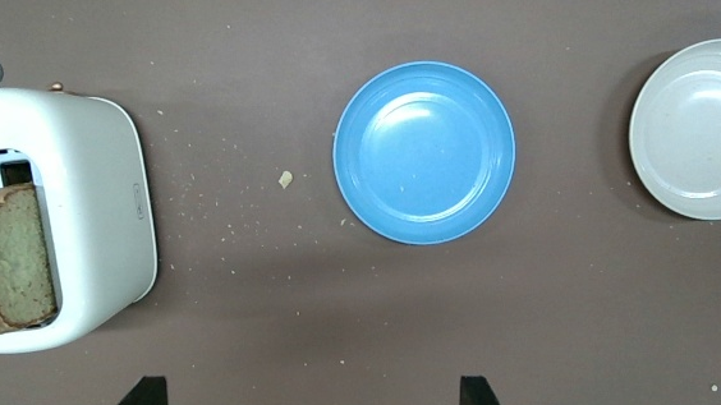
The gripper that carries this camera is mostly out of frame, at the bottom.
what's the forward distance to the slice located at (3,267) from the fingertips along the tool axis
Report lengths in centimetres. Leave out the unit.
19.5

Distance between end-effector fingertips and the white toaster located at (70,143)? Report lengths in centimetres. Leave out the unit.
34.9

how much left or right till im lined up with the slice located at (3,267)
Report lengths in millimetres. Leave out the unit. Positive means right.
-242

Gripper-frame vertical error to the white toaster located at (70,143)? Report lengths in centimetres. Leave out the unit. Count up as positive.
8.7

